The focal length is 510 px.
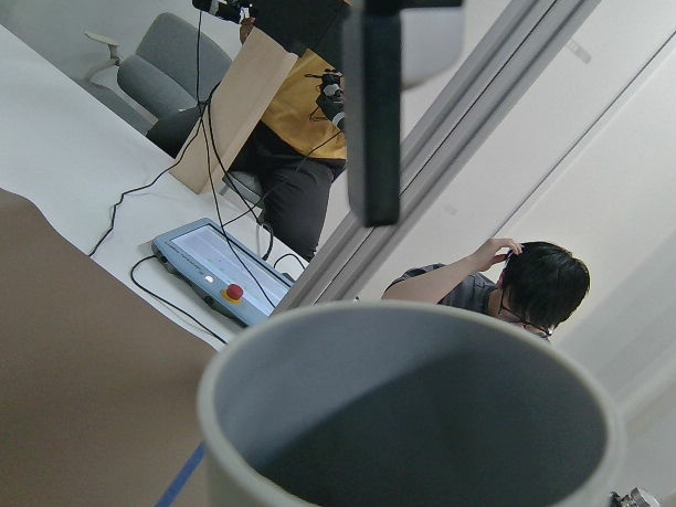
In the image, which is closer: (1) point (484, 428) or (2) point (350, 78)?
(1) point (484, 428)

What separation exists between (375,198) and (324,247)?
355mm

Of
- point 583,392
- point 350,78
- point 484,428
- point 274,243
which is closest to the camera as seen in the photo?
point 583,392

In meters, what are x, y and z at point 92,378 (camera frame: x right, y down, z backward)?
(-0.235, 0.119, -0.488)

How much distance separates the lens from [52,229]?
0.624m

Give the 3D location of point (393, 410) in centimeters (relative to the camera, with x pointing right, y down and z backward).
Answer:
(1.6, 4.6, -14.9)

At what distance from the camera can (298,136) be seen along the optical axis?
160.3cm

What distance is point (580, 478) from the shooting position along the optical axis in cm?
11.2

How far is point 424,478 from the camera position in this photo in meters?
0.150

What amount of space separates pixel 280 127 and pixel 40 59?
0.658 metres

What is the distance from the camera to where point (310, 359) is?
0.462ft

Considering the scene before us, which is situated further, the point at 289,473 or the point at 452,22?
the point at 452,22

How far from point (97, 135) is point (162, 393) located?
0.842m

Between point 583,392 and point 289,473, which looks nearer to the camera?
point 583,392

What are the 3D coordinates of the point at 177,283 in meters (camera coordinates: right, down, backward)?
(-0.280, 0.052, -0.889)

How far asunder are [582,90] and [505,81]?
2026mm

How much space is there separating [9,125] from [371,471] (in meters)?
1.075

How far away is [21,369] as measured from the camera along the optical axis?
1.472 ft

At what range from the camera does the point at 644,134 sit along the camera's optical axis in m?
2.204

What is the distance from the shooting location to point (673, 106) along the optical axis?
2159 mm

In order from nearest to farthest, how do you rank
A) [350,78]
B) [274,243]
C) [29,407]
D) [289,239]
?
[350,78]
[29,407]
[274,243]
[289,239]

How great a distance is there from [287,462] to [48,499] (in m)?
0.332

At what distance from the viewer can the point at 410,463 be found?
151 mm
